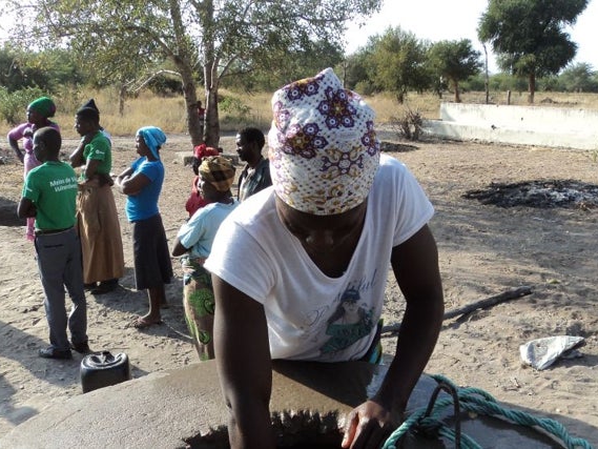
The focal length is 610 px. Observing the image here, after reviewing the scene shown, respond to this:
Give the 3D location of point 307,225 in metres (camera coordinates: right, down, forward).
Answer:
(0.02, 0.00, 1.31)

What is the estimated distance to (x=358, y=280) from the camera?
157 cm

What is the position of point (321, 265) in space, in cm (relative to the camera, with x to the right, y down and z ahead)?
(5, 10, 150)

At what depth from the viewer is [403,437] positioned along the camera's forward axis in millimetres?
1515

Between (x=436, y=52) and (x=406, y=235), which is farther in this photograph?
(x=436, y=52)

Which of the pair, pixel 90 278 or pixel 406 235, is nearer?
pixel 406 235

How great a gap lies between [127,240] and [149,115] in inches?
726

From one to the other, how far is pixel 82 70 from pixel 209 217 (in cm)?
661

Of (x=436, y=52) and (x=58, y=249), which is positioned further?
(x=436, y=52)

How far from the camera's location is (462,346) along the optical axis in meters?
4.26

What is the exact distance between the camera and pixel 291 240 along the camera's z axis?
4.67 ft

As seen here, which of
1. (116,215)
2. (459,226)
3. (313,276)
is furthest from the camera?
(459,226)

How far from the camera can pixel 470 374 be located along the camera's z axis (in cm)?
388

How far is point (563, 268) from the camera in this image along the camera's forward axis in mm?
5909

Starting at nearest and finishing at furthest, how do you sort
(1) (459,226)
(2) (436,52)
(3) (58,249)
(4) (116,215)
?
(3) (58,249), (4) (116,215), (1) (459,226), (2) (436,52)

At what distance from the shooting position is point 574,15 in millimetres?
28349

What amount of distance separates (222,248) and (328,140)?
403 mm

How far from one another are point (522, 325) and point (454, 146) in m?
13.6

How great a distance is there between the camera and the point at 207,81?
9.77 meters

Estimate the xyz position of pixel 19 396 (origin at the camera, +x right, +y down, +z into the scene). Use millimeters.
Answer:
(-1730, 1067, 3791)

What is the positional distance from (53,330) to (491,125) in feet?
59.8

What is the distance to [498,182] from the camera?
1088cm

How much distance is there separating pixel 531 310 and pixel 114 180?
3613 mm
